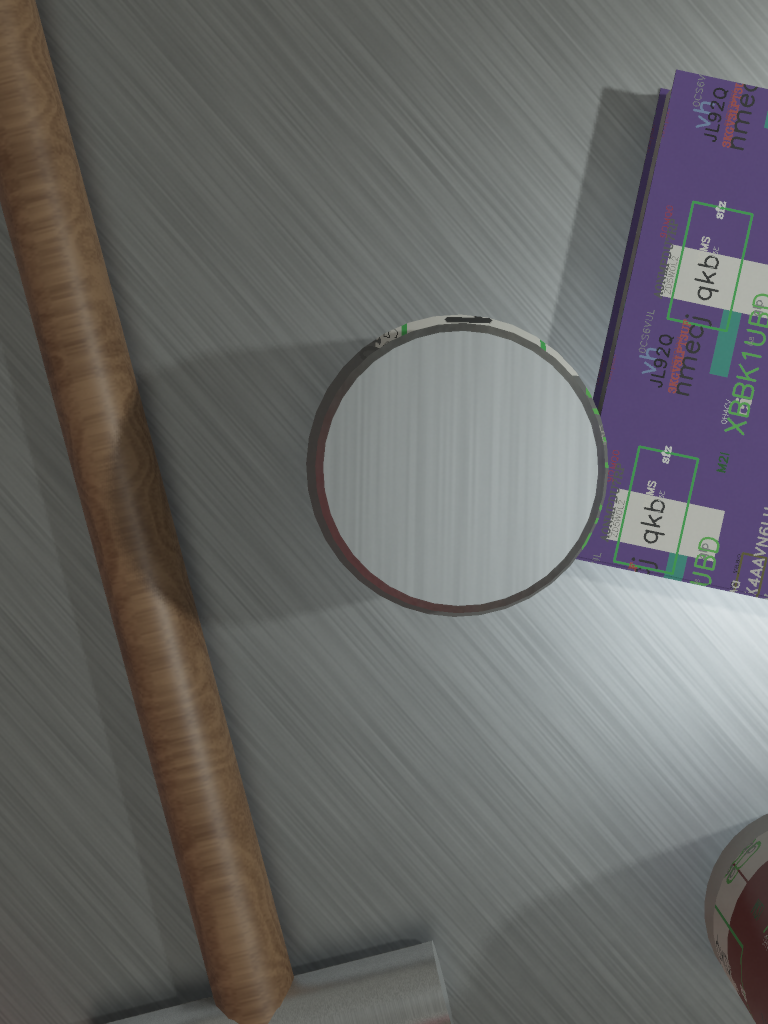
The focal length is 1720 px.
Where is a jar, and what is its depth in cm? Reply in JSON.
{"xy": [457, 465], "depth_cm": 41.0}
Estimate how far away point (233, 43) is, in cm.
51.2
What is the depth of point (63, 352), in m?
0.492
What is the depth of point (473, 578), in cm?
41.1
